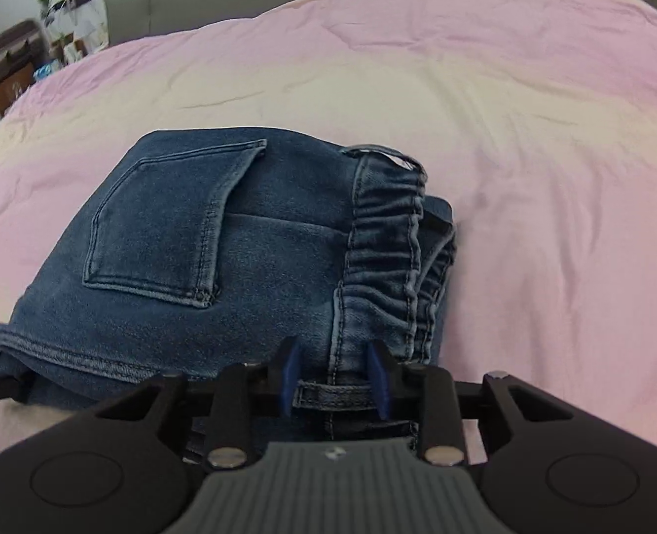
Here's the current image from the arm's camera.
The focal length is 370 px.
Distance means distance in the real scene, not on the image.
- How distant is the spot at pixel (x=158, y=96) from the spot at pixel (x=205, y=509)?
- 23.3 inches
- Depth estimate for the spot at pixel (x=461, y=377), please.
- 7.2 inches
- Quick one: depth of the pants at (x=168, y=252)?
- 6.7 inches
